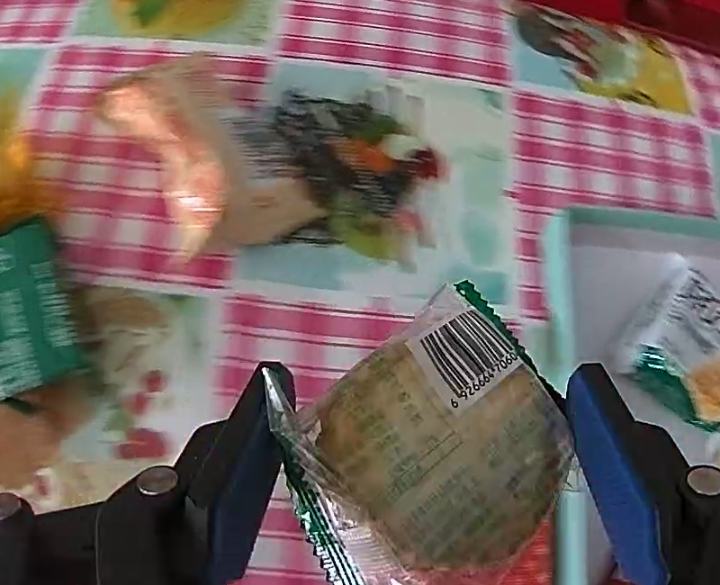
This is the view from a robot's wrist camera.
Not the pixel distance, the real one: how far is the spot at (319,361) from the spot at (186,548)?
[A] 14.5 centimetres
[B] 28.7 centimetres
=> [A] 14.5 centimetres
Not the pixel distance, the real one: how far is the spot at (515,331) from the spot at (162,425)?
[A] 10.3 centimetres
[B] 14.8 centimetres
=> [B] 14.8 centimetres
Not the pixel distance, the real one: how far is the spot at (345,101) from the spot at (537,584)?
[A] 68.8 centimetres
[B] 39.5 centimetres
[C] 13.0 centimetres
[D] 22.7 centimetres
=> [D] 22.7 centimetres
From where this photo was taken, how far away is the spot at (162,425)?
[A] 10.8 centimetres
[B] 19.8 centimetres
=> [B] 19.8 centimetres
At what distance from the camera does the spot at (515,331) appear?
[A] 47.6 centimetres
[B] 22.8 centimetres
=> [B] 22.8 centimetres
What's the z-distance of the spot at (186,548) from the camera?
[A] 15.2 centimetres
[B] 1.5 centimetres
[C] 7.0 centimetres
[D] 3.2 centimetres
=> [C] 7.0 centimetres
